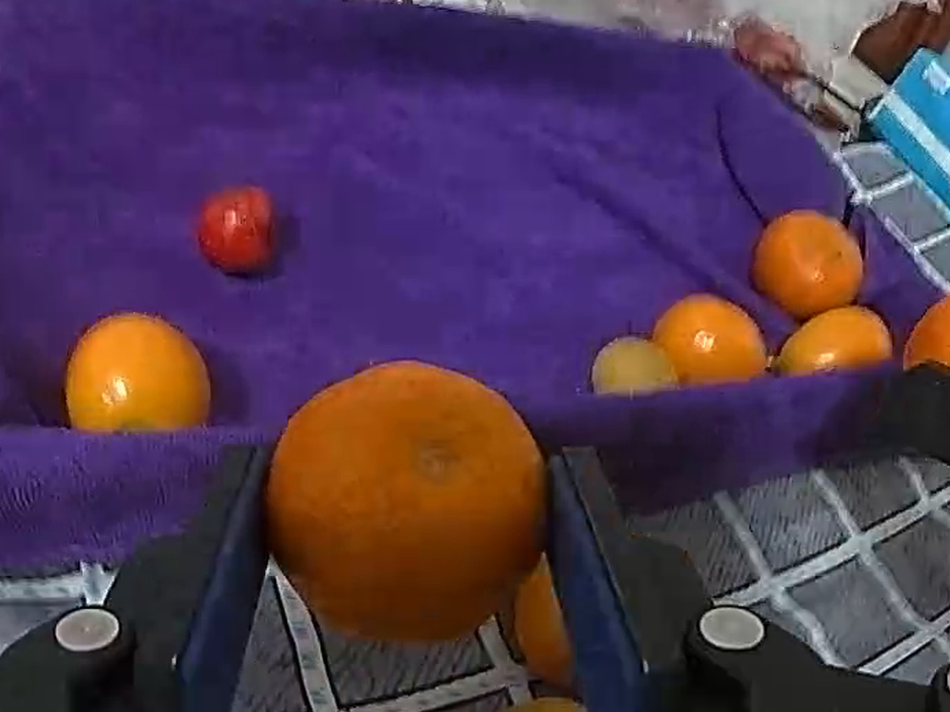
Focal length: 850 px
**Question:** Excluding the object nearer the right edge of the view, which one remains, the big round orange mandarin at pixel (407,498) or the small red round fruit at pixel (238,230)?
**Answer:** the small red round fruit

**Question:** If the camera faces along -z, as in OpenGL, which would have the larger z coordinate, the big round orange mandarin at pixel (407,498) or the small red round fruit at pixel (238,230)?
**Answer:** the big round orange mandarin

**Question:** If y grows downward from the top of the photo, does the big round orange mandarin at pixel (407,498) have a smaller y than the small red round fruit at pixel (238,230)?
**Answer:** no

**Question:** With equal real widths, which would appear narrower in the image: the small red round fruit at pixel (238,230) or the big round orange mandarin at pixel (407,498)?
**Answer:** the small red round fruit

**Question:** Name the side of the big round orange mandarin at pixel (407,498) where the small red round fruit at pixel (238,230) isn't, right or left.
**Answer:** right

